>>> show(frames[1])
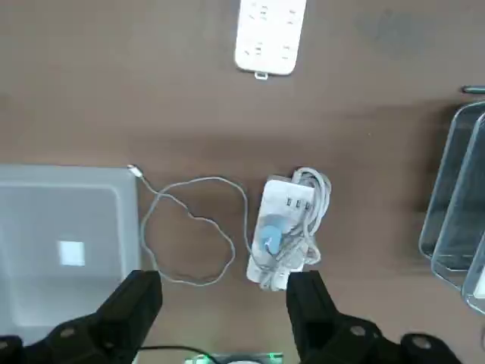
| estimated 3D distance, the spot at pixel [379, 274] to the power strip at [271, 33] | 456 millimeters |
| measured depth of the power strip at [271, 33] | 370 millimeters |
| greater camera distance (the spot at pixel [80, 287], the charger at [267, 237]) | The spot at pixel [80, 287] |
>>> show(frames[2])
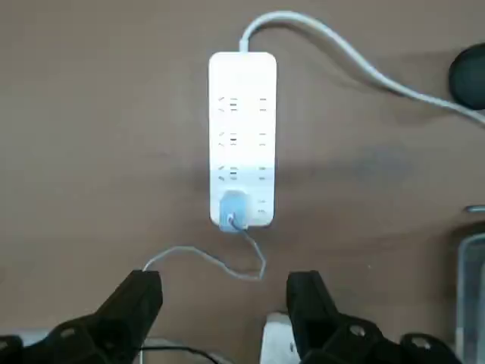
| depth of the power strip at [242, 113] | 355 millimeters |
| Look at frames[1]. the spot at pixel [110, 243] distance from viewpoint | 476 millimeters |
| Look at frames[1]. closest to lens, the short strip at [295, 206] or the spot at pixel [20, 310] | The short strip at [295, 206] |
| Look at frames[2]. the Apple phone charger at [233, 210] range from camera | 344 millimeters |
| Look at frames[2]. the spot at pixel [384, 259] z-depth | 408 millimeters |
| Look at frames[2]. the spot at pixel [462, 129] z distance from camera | 381 millimeters |
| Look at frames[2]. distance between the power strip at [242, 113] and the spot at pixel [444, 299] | 388 millimeters |
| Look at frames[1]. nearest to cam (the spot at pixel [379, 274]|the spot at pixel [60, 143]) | The spot at pixel [60, 143] |
